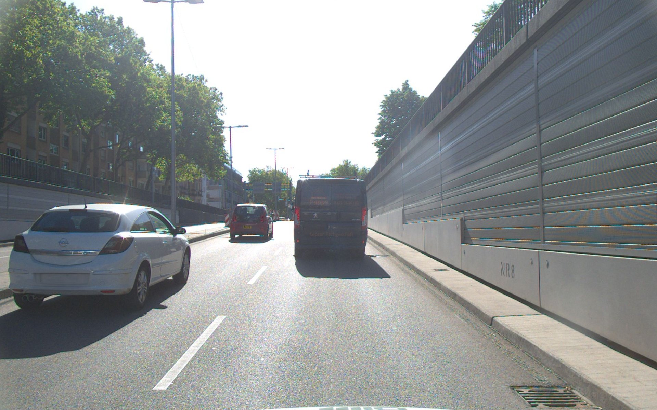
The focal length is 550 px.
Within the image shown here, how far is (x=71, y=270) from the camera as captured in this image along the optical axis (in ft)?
21.3

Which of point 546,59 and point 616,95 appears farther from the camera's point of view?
point 546,59

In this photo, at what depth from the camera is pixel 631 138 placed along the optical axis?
5.15 metres

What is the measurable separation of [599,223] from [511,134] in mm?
2858

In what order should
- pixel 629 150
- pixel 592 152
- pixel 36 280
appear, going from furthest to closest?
pixel 36 280 > pixel 592 152 > pixel 629 150

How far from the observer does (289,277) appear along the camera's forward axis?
11.6 m

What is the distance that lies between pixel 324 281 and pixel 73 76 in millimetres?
33450

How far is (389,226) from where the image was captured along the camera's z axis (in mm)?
22691

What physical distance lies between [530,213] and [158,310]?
5403 mm

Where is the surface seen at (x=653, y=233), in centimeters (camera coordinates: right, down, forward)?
(280, 26, 483)

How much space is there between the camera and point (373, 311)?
26.2 feet

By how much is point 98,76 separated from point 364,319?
1454 inches

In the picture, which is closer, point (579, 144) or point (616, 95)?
point (616, 95)

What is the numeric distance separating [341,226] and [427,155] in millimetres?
2987

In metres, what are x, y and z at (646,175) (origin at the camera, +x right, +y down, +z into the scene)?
(2.78, -0.22, 4.92)

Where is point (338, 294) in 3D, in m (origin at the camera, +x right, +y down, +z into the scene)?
(0.08, 1.51, 9.36)

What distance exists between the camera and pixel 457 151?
11649 millimetres

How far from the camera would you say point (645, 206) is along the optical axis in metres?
4.98

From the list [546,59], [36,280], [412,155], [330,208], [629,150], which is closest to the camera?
[629,150]

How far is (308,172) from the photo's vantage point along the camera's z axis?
15.0 meters

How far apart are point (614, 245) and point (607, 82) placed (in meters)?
1.56

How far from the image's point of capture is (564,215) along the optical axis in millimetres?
6625

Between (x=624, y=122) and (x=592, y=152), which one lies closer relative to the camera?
(x=624, y=122)
